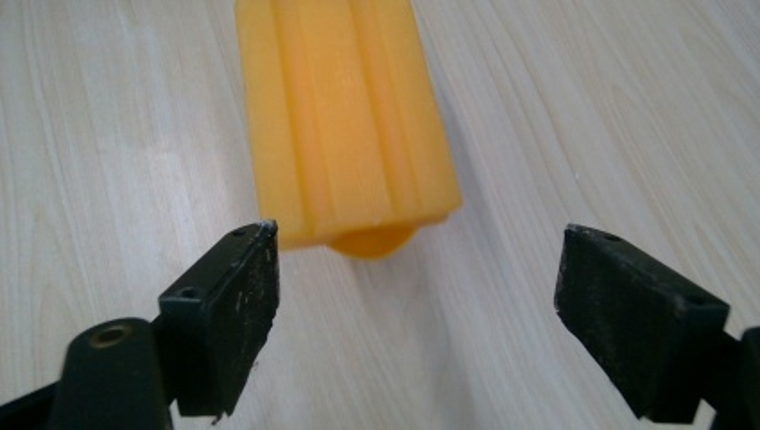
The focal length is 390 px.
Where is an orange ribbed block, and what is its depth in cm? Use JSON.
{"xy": [355, 174], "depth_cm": 14.4}
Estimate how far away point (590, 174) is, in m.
0.234
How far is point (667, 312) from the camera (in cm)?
6.4
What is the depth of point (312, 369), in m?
0.201
